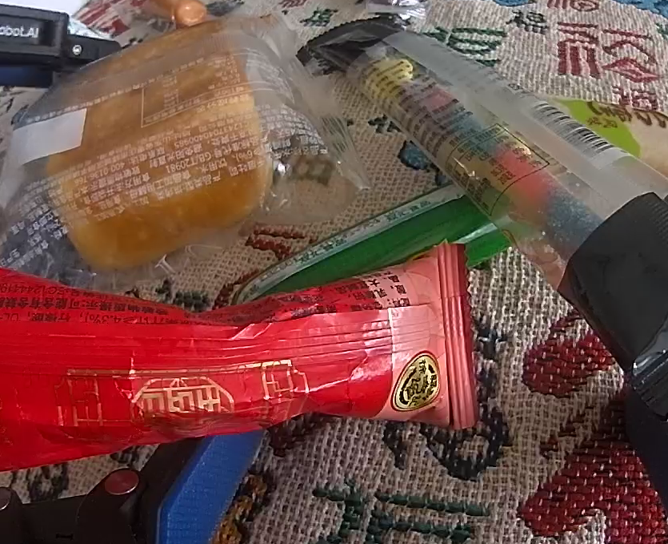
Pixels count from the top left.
Pixel (654, 301) lies at roughly 73mm from the camera.
Comparing pixel (286, 341) and pixel (232, 57), the smaller distance from the camera belongs to pixel (286, 341).
In camera coordinates, pixel (256, 376) has a depth of 80mm.
The camera is separated from pixel (445, 268) by 97mm.
The camera is separated from pixel (267, 516) by 104mm.
